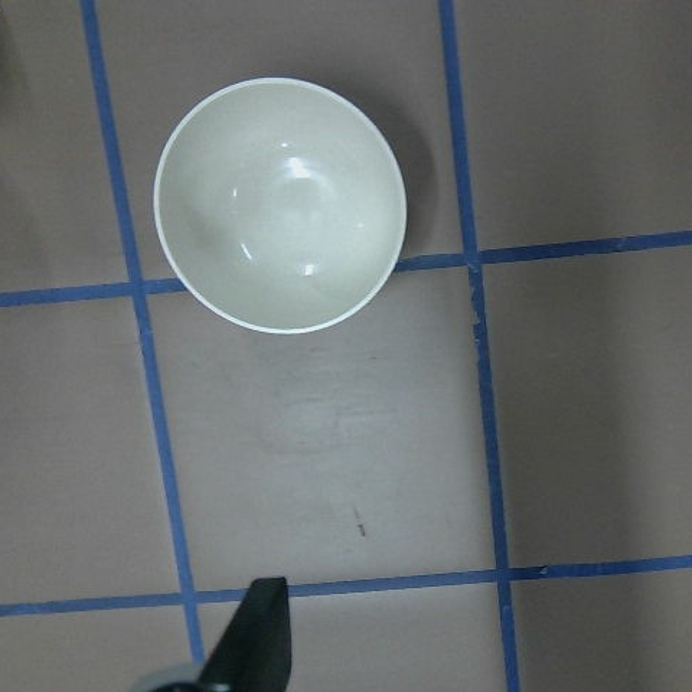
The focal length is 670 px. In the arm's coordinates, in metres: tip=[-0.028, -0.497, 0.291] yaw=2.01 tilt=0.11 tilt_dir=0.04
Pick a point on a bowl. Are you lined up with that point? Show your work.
Bowl: at (281, 188)
Where the gripper would land: (474, 344)
Error right in the picture ~ -0.126 m
Error up in the picture ~ 0.103 m
Picture right, in the arm's axes = (cos(yaw), sin(yaw)) = (cos(2.01), sin(2.01)) = (-0.425, 0.905)
Picture up, in the arm's axes = (-sin(yaw), cos(yaw)) = (-0.905, -0.425)
Move = error right * picture right + error up * picture up = -0.126 * (-0.425, 0.905) + 0.103 * (-0.905, -0.425) = (-0.040, -0.158) m
Target = tip + move = (-0.028, -0.497) + (-0.040, -0.158) = (-0.068, -0.655) m
Distance to move = sqrt((-0.040)**2 + (-0.158)**2) = 0.163 m
Lined up (within 0.02 m)? 0.163 >= 0.02, so no
